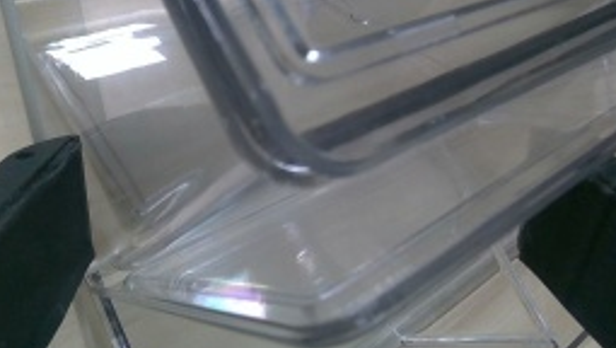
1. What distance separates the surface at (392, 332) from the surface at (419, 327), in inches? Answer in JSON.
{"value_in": 0.6}
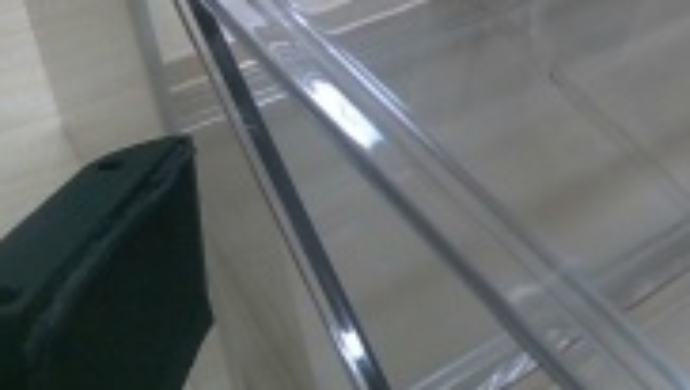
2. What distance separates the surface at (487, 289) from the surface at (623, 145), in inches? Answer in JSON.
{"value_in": 2.8}
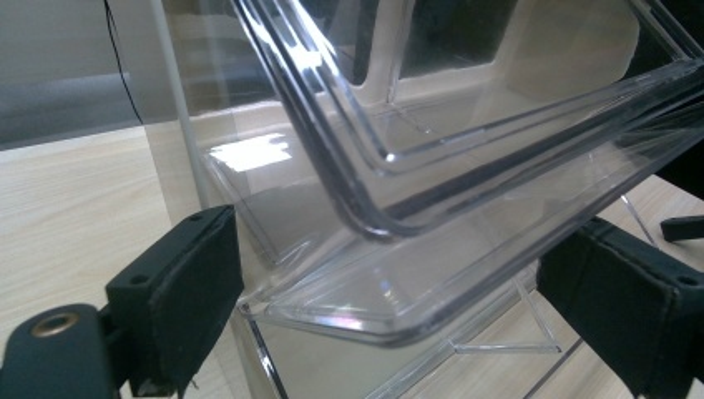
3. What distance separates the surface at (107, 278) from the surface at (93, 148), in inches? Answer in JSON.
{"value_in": 6.6}
